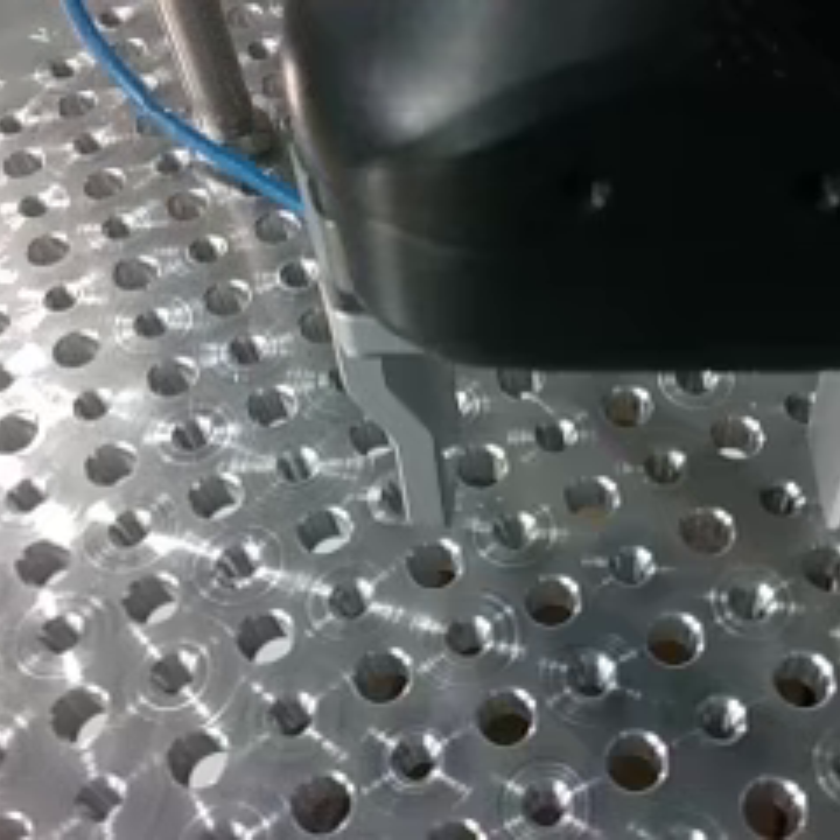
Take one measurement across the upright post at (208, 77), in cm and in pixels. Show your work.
Actual size: about 1.1 cm
Opposite edges: (186, 87), (238, 65)
Size in the image = sqrt((238 - 186)^2 + (87 - 65)^2) = 56 px
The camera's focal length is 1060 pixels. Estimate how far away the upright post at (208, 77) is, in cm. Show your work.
Depth = focal length * actual size / size in the image = 1060 * 1.1 / 56 = 20.8 cm
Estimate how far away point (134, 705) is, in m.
0.160
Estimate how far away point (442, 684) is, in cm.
16.1
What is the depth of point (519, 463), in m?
0.183
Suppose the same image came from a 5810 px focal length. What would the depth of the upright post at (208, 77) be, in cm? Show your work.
Depth = focal length * actual size / size in the image = 5810 * 1.1 / 56 = 114.1 cm
